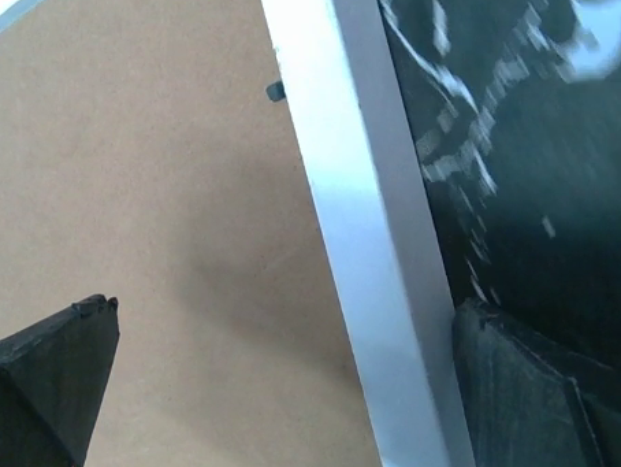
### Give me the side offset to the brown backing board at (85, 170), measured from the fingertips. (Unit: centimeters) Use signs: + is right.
-7.4

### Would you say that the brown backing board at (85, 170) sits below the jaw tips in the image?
no

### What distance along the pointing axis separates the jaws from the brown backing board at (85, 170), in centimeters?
7.7

